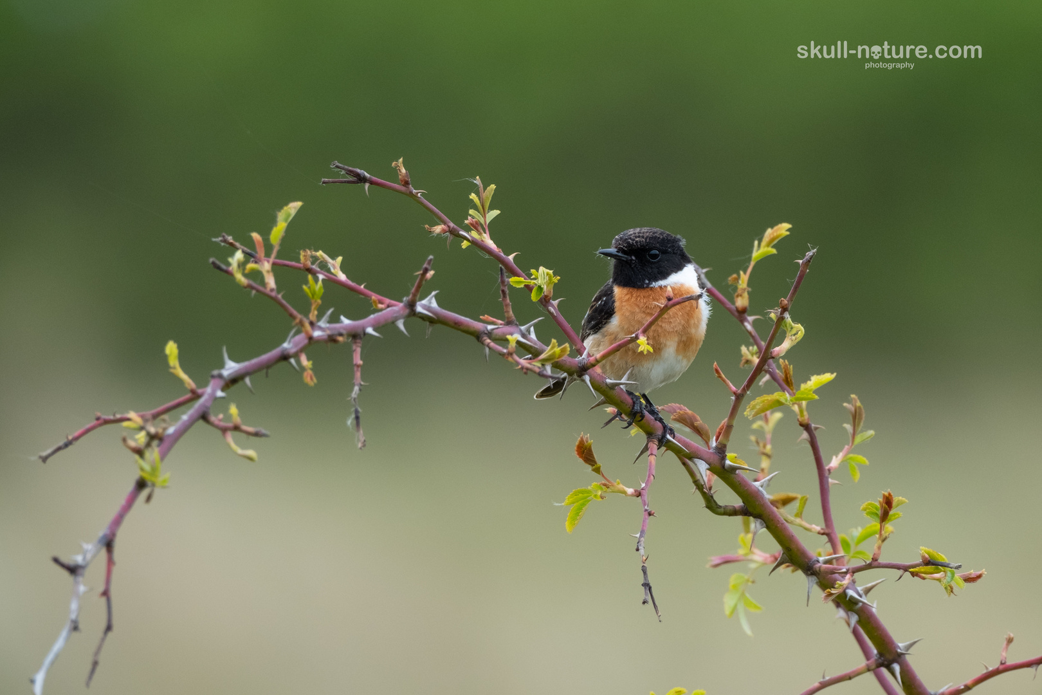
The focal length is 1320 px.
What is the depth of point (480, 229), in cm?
36.1
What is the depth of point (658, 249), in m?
0.55
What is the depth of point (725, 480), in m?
0.37
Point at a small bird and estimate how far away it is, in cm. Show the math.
Pixel: (638, 304)
Endpoints: (633, 417), (663, 231)
Size in the image = √((663 - 633)² + (417 - 231)²) = 188 px
True size ≈ 7.9 cm
Depth = focal length × true size / size in the image = 1320 × 7.9 / 188 = 55.5 cm
